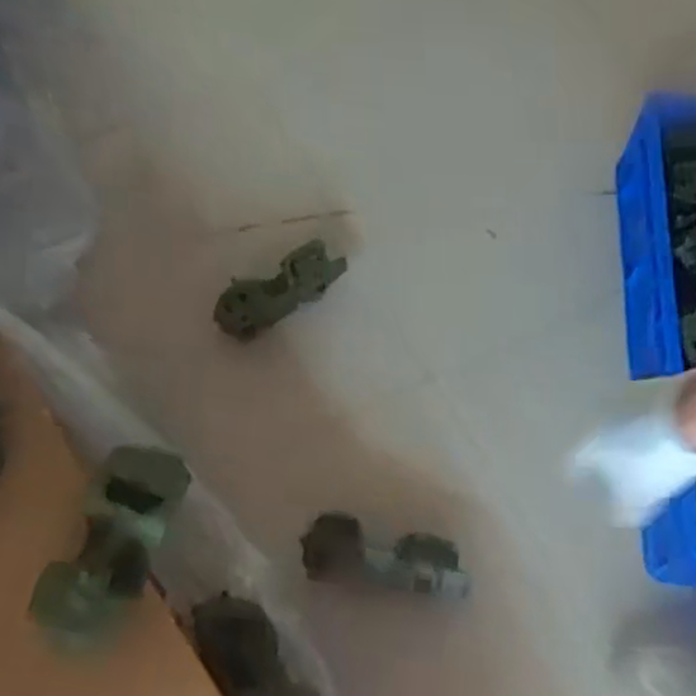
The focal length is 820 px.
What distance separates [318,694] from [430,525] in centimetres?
31.3

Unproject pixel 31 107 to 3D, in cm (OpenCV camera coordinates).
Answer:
(-49.4, -37.6, 126.4)

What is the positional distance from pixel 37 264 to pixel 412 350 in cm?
52.3

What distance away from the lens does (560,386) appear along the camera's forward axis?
1.164m

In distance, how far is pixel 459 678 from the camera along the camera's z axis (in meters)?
0.956

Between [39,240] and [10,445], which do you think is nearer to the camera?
[10,445]

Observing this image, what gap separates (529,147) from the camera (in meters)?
1.203

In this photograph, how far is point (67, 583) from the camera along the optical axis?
0.687 metres

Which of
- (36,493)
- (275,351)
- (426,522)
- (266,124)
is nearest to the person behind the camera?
(36,493)

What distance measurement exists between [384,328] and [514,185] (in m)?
0.292

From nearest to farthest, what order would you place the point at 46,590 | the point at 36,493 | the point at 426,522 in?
the point at 46,590, the point at 36,493, the point at 426,522

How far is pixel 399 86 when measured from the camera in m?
1.250

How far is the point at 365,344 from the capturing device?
1178 millimetres

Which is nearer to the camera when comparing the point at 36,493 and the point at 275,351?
the point at 36,493

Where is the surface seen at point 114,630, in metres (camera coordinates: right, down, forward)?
(-0.202, 0.244, 0.708)

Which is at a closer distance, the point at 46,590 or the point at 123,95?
the point at 46,590

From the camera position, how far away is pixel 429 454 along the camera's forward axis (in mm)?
1110

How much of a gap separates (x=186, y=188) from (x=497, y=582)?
29.50 inches

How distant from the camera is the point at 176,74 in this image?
1286mm

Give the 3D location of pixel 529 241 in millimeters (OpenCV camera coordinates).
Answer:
(271, -160, 1221)

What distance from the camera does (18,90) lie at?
126.3 centimetres

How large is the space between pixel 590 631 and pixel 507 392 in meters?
0.340

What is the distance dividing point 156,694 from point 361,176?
2.623 ft
